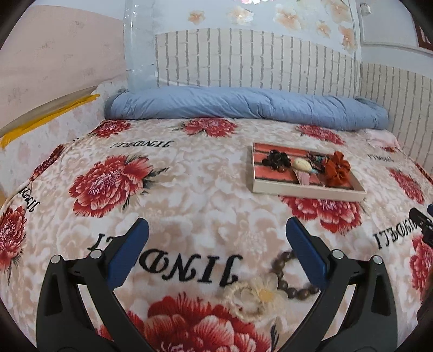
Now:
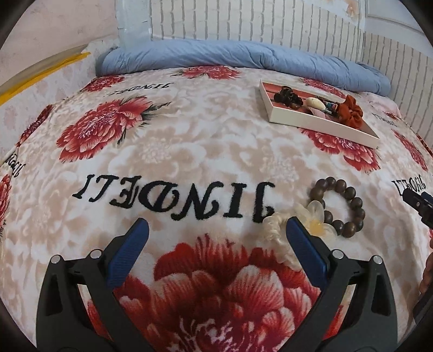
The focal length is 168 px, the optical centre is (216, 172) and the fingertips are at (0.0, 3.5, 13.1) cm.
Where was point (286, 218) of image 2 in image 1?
[243, 287]
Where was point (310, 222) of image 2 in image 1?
[261, 292]
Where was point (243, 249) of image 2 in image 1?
[209, 304]
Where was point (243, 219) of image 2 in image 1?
[212, 284]
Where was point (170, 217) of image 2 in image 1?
[161, 277]
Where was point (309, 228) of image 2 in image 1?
[259, 296]
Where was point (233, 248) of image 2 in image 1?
[201, 304]
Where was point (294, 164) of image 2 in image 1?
[266, 236]
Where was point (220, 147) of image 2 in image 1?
[203, 222]
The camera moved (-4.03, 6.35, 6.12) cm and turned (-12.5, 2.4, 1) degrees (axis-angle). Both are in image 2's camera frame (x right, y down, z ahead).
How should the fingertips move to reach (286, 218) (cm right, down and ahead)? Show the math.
In image 1: (243, 287)
Lens distortion: significant, but it mostly cancels in the depth
Without the rotation = (243, 287) rotated by (12.5, -2.4, -1) degrees = (235, 239)
Disparity in x = 235 - 286 = -51 px
Pixels from centre = 235 - 216 = 19 px
Depth = (focal length * move right - pixels from centre * move ahead) / disparity = (168 * (-4.03) - 19 * 6.12) / (-51) = (-677.04 - 116.28) / (-51) = -793.32 / (-51) = 15.6 cm
Right of the camera ≈ 7.1 cm
Down from the camera ≈ 4.7 cm
From the fingertips = (right, down, depth) - fingertips = (7.1, 4.7, 15.6) - (0.0, 3.5, 13.1) = (7.1, 1.2, 2.5) cm
If I closed now, would that point be between the fingertips? no
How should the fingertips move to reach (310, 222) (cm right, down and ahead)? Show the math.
In image 1: (261, 292)
Lens distortion: significant, but it mostly cancels in the depth
Without the rotation = (261, 292) rotated by (12.5, -2.4, -1) degrees = (250, 242)
Disparity in x = 250 - 310 = -60 px
Pixels from centre = 250 - 216 = 34 px
Depth = (focal length * move right - pixels from centre * move ahead) / disparity = (168 * (-4.03) - 34 * 6.12) / (-60) = (-677.04 - 208.08) / (-60) = -885.12 / (-60) = 14.8 cm
Right of the camera ≈ 9.6 cm
Down from the camera ≈ 5.2 cm
From the fingertips = (right, down, depth) - fingertips = (9.6, 5.2, 14.8) - (0.0, 3.5, 13.1) = (9.6, 1.7, 1.7) cm
If I closed now, would that point be between the fingertips? no
